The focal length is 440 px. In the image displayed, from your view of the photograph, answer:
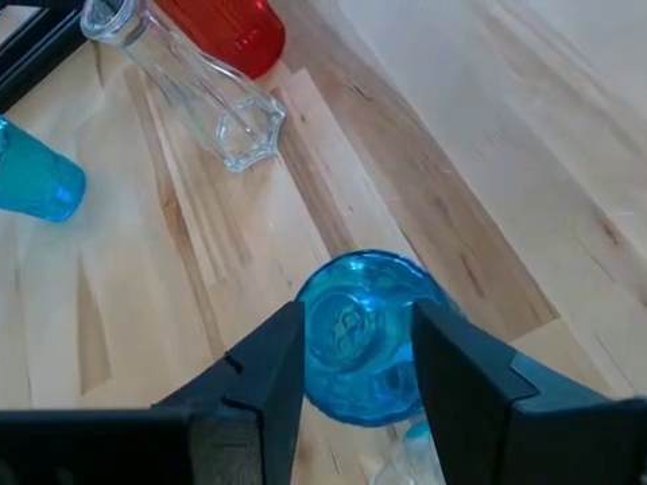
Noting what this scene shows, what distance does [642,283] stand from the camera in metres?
0.198

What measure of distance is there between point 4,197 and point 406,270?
0.331 metres

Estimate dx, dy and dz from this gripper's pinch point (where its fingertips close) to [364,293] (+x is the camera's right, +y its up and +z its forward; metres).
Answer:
(0.005, 0.001, 0.042)

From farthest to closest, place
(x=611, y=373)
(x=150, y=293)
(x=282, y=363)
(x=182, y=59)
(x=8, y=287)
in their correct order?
(x=8, y=287) > (x=150, y=293) > (x=182, y=59) > (x=611, y=373) > (x=282, y=363)

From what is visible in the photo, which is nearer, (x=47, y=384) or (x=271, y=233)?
(x=271, y=233)

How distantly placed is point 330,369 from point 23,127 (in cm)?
47.7

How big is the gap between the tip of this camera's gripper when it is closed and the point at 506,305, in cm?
13.7

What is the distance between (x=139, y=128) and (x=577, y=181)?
33.3 cm

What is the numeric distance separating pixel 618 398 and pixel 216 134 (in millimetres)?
266

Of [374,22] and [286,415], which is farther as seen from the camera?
[374,22]

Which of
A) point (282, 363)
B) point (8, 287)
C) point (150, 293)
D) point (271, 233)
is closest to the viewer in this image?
point (282, 363)

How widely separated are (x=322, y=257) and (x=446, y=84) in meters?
0.130

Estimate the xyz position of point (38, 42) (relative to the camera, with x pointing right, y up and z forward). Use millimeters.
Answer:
(-312, 219, 471)

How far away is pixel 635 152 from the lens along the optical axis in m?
0.214

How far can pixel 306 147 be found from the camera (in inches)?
11.70

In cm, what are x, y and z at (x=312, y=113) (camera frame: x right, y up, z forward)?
(-0.8, 8.9, 30.4)

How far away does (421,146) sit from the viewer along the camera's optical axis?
262mm

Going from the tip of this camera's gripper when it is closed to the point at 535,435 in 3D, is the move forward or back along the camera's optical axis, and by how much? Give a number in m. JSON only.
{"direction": "back", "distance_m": 0.053}

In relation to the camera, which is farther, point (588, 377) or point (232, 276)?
point (232, 276)

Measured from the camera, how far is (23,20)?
20.72 inches

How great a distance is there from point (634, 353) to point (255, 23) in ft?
0.970

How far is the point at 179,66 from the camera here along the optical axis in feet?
0.813

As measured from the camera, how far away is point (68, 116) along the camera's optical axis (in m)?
0.429

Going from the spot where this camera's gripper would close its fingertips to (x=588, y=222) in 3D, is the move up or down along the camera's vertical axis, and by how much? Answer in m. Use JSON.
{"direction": "up", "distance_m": 0.028}

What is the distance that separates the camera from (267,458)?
2.36 inches

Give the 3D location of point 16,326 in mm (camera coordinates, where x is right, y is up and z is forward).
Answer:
(-262, -72, 367)

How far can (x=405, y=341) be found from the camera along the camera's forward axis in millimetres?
145
